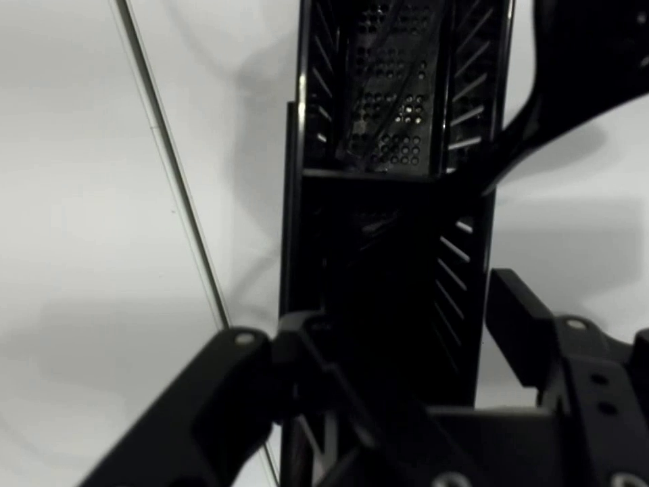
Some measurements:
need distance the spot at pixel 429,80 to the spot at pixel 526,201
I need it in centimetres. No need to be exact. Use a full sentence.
The 3D distance between the spot at pixel 429,80 and the spot at pixel 526,201 comes to 8 cm.

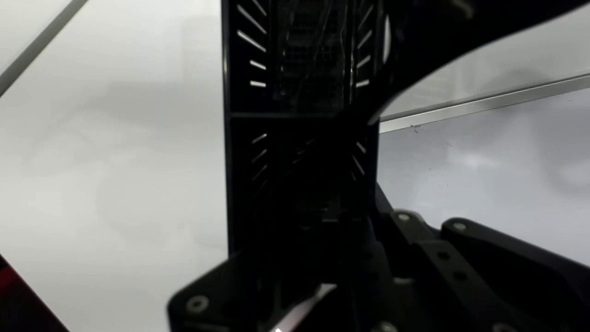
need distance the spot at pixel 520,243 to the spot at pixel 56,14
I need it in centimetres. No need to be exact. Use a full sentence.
The 3D distance between the spot at pixel 520,243 and the spot at pixel 56,14 comes to 54 cm.

